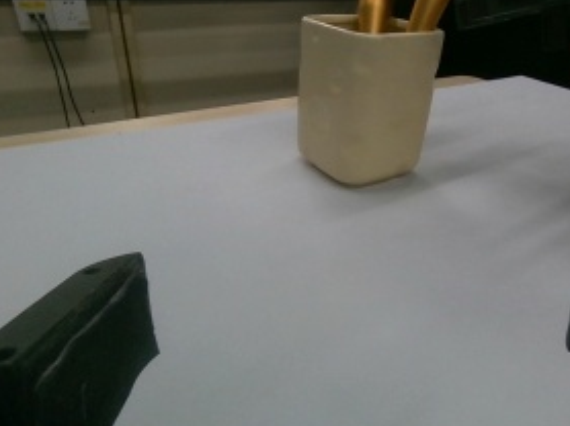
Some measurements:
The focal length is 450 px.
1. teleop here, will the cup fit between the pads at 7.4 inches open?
yep
